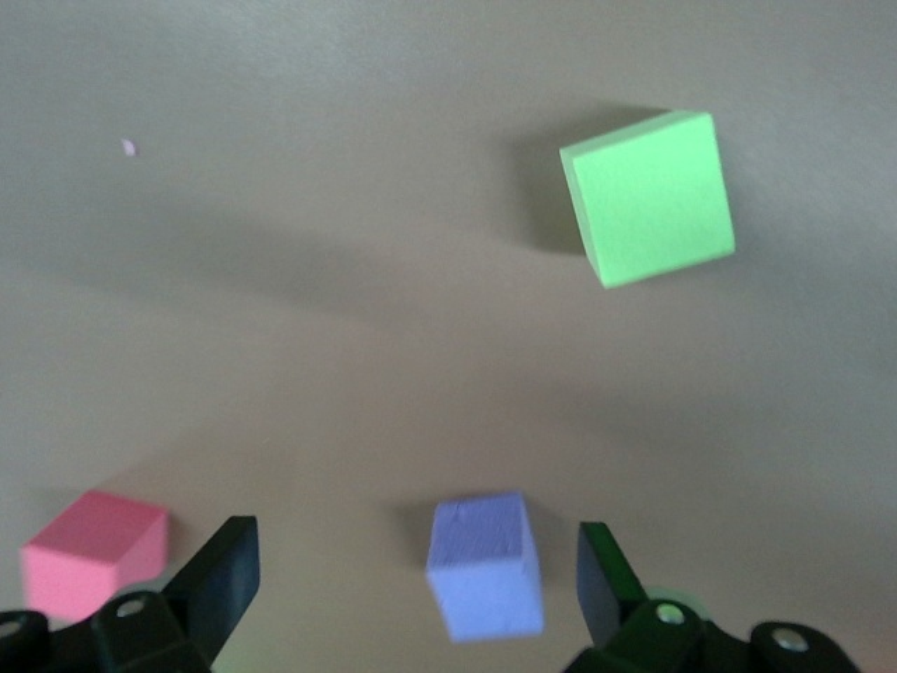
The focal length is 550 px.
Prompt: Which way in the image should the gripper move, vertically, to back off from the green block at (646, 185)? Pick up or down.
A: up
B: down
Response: B

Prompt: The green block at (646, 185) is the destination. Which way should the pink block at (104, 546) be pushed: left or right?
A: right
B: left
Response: A

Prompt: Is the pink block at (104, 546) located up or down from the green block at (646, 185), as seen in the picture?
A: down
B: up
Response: A

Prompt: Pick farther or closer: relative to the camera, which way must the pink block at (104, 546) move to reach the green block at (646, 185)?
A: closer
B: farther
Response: A

